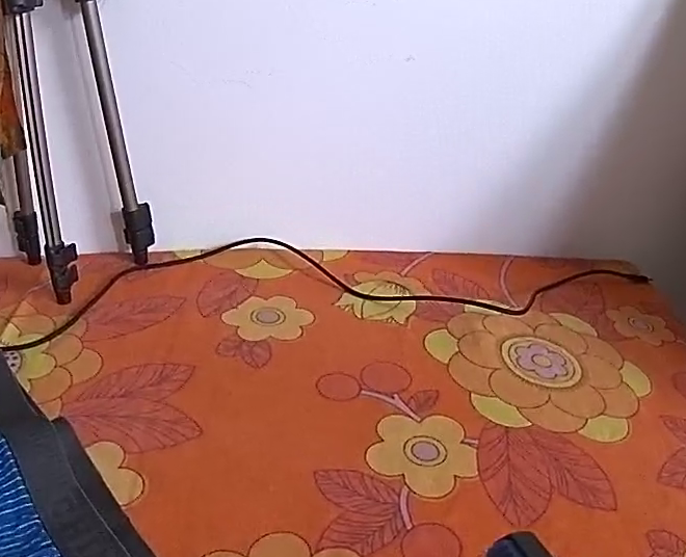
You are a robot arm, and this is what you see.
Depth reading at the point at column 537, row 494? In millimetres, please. Maybe 342 mm.
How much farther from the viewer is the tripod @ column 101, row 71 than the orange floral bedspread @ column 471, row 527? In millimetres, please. I'd say 149 mm.
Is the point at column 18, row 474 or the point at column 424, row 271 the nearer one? Closer: the point at column 18, row 474
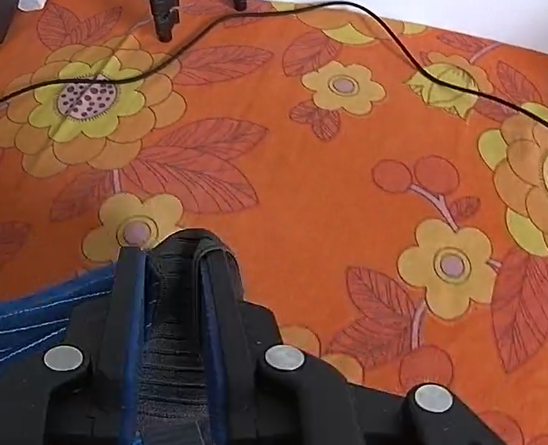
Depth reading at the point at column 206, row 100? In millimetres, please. Maybe 374 mm.
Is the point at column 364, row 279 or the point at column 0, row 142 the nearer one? Closer: the point at column 364, row 279
